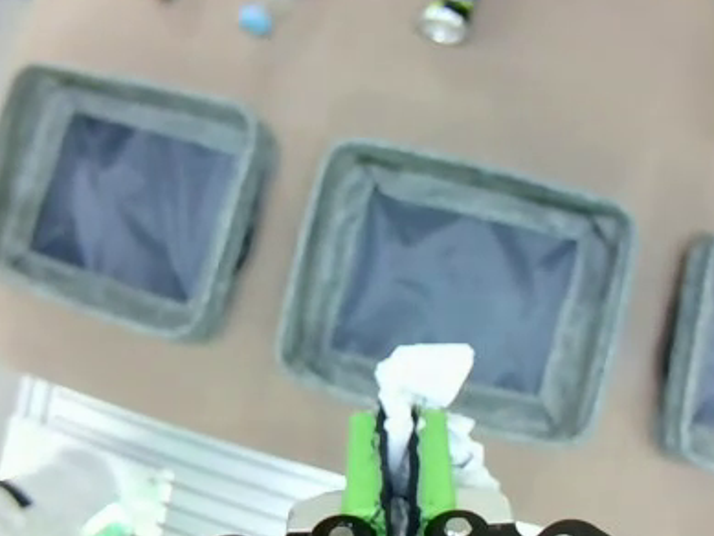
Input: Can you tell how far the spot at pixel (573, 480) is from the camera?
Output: ~24.0in
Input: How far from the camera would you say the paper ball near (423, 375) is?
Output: ~6.1in
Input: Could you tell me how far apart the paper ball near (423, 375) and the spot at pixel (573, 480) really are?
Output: ~20.8in
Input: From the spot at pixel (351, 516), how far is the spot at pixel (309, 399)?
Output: ~21.4in
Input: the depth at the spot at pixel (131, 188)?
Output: ~26.7in
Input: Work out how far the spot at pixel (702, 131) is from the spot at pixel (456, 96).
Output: ~10.3in
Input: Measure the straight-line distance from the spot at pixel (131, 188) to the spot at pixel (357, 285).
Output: ~10.2in
